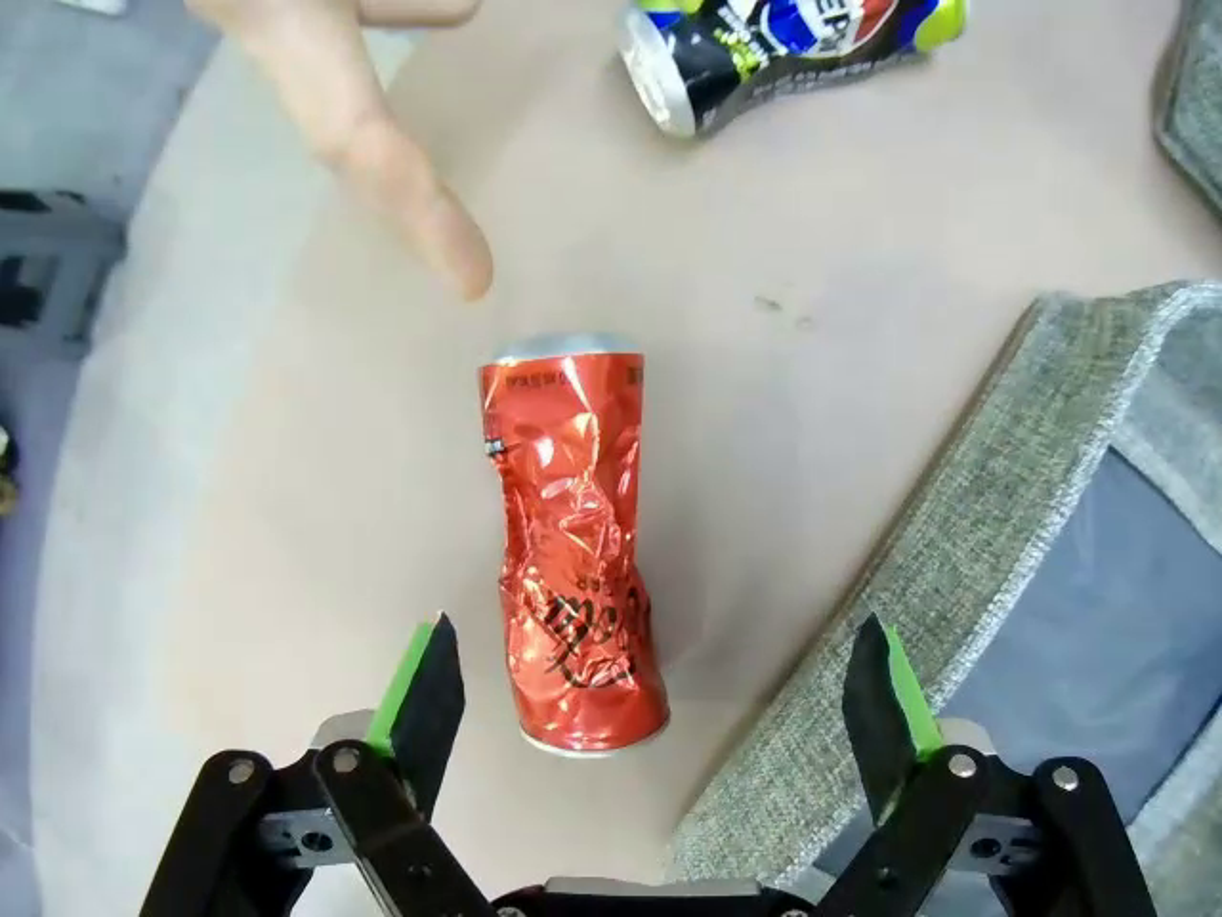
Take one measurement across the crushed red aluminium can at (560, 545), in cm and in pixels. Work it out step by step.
Actual size ≈ 3.9 cm
Edge pixels: (506, 550), (635, 540)
Apparent size = sqrt((635 - 506)^2 + (550 - 540)^2) = 129 px
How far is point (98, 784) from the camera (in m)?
1.39
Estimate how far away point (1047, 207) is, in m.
0.21
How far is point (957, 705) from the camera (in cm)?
23.1
